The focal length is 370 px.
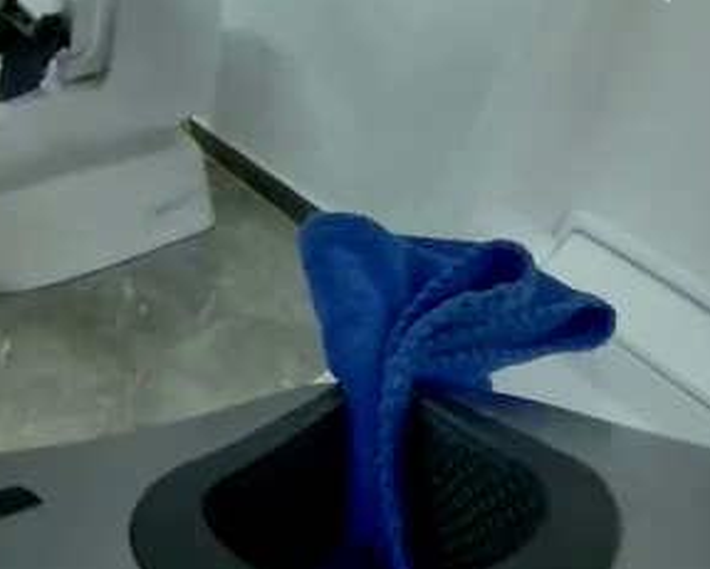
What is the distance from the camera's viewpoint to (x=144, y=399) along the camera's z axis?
1.938 ft

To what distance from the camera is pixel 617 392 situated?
0.443 ft

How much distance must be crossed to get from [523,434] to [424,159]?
57.1 centimetres

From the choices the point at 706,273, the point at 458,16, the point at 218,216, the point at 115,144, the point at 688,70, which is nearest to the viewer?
the point at 688,70

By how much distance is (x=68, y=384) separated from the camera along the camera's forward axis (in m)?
0.575

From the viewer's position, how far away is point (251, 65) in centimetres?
78.0

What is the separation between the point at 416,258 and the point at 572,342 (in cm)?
5.7

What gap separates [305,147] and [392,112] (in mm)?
261

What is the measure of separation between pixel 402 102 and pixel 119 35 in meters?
0.501

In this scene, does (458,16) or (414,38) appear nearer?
(458,16)

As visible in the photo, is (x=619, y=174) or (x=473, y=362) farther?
(x=619, y=174)

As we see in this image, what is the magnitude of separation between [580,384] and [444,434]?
0.090 m

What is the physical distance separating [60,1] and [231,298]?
65.1 centimetres

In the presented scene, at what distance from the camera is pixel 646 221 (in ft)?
0.443

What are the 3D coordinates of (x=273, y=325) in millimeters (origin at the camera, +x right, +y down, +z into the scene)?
(-157, 81, 731)

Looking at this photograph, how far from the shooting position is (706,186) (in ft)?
0.369

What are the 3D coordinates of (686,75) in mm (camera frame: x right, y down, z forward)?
(136, -78, 102)

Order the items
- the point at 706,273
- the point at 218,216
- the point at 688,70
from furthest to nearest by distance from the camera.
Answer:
the point at 218,216
the point at 706,273
the point at 688,70

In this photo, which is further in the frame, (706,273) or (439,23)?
(439,23)

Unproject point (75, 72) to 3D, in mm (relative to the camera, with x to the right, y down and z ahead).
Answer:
(-504, -340, 504)

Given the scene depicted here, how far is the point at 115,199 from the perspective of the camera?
0.700 m

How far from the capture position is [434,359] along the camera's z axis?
0.105 m

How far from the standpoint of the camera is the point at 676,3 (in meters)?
0.092
